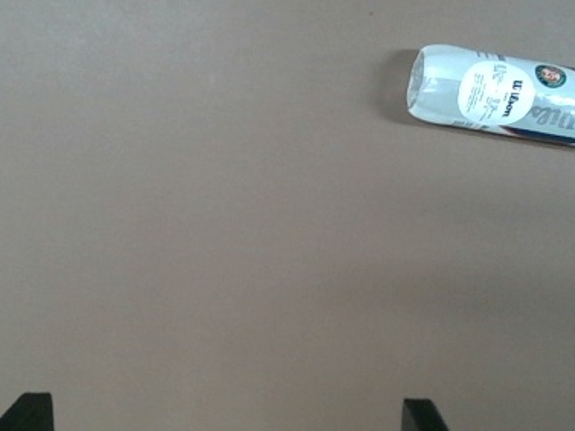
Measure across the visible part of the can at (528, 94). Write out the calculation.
Real span ≈ 6.9 cm
Edge pixels: (522, 135), (534, 62)
Span in pixels = sqrt((534 - 522)^2 + (135 - 62)^2) = 74 px
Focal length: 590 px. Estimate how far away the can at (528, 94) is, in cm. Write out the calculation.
Distance from the camera = focal length * real span / span in pixels = 590 * 6.9 / 74 = 55.0 cm
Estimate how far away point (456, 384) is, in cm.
68.0
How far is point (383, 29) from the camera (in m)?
0.610
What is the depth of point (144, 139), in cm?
64.0
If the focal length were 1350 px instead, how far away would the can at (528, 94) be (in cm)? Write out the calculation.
Distance from the camera = focal length * real span / span in pixels = 1350 * 6.9 / 74 = 125.9 cm
